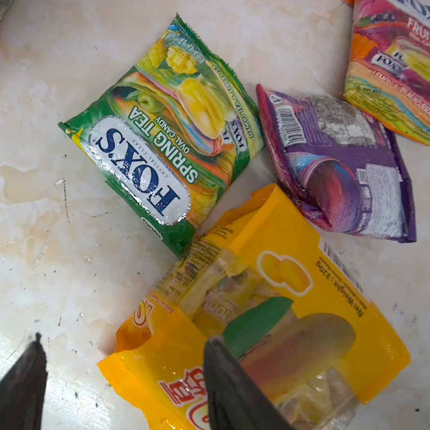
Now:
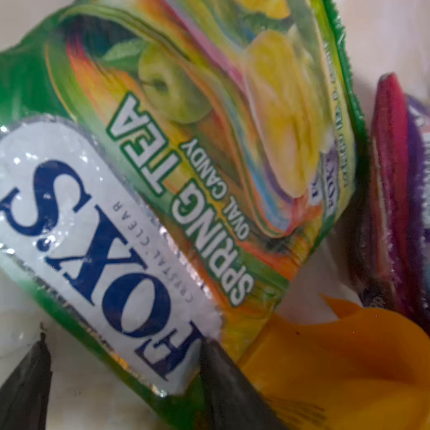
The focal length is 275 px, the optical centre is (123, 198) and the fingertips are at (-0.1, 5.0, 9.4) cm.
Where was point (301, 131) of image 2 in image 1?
[210, 112]
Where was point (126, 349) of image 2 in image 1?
[143, 198]
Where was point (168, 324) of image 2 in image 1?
[158, 186]
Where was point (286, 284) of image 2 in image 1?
[221, 181]
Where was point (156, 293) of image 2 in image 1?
[151, 173]
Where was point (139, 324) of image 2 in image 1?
[147, 187]
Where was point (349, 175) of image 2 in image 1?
[254, 133]
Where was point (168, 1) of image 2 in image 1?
[147, 76]
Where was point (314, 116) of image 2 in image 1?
[218, 106]
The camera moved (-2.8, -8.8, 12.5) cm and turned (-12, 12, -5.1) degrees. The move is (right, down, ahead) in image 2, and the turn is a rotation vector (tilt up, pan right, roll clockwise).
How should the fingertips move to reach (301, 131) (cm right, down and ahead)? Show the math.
Match in image 1: (210, 112)
Lens distortion: small
Corrected for the turn = (210, 112) rotated by (12, -12, 5.1) degrees = (165, 55)
Parallax in x = 165 - 301 = -136 px
Pixels from centre = 165 - 123 = 42 px
Depth = (focal length * move right - pixels from centre * move ahead) / parallax = (275 * (-2.8) - 42 * 12.5) / (-136) = (-770 - 525) / (-136) = -1295 / (-136) = 9.5 cm
Right of the camera = (x - centre x) * depth / focal length = (301 - 123) * 9.5 / 275 = 6.1 cm
Down from the camera = (y - centre y) * depth / focal length = (131 - 198) * 9.5 / 275 = -2.3 cm
From the fingertips = (right, down, depth) - fingertips = (6.1, -2.3, 9.5) - (-0.1, 5.0, 9.4) = (6.2, -7.3, 0.1) cm
Between the fingers? no
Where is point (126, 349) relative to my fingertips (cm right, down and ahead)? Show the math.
Match in image 1: (143, 198)
Lens distortion: small
Corrected for the turn = (143, 198) rotated by (12, -12, 5.1) degrees = (87, 138)
Parallax in y = 138 - 349 = -211 px
Pixels from centre = 138 - 198 = -60 px
Depth = (focal length * move down - pixels from centre * move ahead) / parallax = (275 * (-8.8) - (-60) * 12.5) / (-211) = (-2420 - (-750)) / (-211) = -1670 / (-211) = 7.9 cm
Right of the camera: about 0.1 cm
Down from the camera: about 4.1 cm
From the fingertips = (right, down, depth) - fingertips = (0.1, 4.1, 7.9) - (-0.1, 5.0, 9.4) = (0.2, -0.9, -1.5) cm
Between the fingers? maybe
